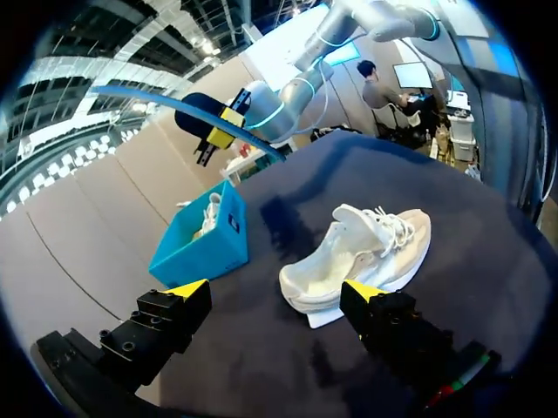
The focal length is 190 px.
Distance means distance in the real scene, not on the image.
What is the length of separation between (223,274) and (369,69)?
2.291 m

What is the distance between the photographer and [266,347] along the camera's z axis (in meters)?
0.271

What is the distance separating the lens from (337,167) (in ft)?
2.089

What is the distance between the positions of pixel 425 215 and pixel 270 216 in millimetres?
461

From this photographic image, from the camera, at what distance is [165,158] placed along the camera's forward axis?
7.297 feet

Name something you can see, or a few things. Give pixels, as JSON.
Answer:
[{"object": "insole", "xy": [187, 108]}]

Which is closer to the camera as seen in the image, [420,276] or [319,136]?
[420,276]

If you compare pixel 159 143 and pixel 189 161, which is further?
pixel 189 161

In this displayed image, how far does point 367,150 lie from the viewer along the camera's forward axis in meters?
0.627

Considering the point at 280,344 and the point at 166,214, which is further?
the point at 166,214

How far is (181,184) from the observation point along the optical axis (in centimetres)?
245.1

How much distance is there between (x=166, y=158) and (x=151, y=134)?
0.455 meters

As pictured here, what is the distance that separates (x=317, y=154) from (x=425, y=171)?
0.519 metres

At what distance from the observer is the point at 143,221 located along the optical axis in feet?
5.982

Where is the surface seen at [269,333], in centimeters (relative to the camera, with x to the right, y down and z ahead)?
(-1.4, 22.6, 29.3)

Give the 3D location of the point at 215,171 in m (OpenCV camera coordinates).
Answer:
(-0.905, -0.613, 2.575)

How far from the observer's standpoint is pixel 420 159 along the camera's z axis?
16.67 inches

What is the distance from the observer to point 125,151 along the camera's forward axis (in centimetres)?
170.5
